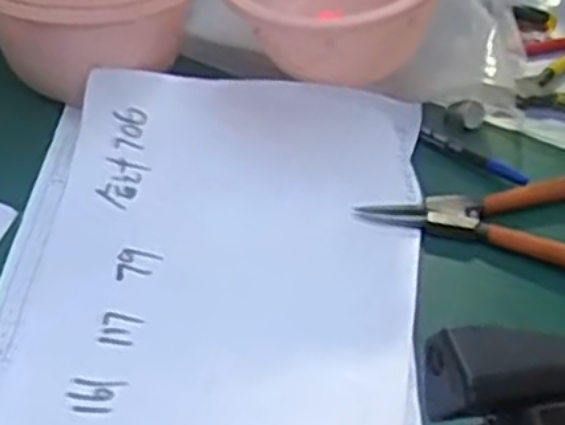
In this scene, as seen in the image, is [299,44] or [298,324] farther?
[299,44]

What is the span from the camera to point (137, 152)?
56.2 centimetres

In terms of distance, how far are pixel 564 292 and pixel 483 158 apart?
10.5cm

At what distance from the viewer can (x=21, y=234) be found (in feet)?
1.685

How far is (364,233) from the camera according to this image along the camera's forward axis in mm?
528

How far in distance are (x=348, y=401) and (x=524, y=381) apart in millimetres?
130

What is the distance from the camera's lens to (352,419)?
431mm

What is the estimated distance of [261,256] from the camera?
1.678 feet

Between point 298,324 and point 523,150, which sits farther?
point 523,150

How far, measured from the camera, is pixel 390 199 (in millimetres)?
546

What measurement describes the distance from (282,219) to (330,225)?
0.090 feet

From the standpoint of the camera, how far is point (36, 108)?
0.605 m

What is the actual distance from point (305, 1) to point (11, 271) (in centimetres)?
27.5

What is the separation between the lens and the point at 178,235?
1.673 ft

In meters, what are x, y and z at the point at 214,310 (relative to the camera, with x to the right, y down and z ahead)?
(-0.034, 0.049, 0.475)

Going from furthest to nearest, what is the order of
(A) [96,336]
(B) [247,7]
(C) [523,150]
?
(C) [523,150], (B) [247,7], (A) [96,336]

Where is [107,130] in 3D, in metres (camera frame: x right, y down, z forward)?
(-0.108, -0.050, 0.570)

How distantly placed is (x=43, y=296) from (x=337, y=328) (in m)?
0.149

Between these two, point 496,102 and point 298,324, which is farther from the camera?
point 496,102

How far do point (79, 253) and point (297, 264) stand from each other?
0.385 feet

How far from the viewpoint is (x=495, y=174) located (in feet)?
1.860

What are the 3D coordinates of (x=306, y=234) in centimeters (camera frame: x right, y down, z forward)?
(1.3, 1.2, 52.7)

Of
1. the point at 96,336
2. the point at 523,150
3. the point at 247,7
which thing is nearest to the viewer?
the point at 96,336
